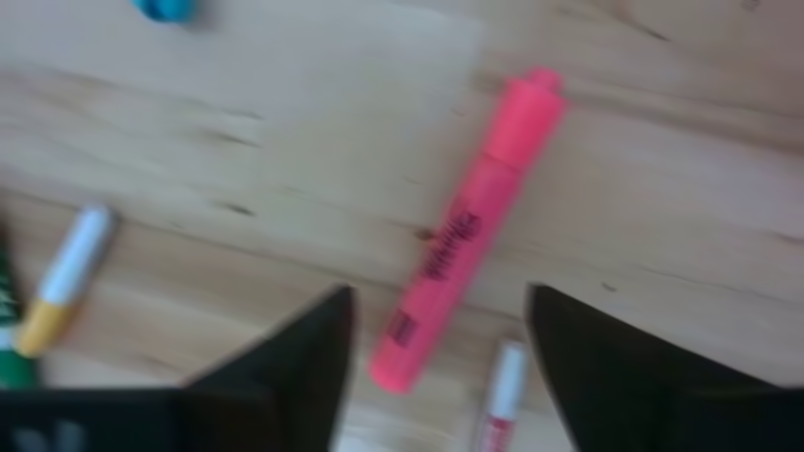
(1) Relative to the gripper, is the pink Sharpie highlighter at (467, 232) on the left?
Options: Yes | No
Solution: No
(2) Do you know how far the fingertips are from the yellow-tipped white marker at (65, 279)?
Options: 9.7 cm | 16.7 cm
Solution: 16.7 cm
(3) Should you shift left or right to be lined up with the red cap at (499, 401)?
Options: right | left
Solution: right
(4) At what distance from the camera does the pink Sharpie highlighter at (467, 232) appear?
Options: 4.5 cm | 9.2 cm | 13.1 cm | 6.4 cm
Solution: 13.1 cm
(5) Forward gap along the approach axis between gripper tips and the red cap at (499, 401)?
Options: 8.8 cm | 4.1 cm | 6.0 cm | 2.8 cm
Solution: 2.8 cm
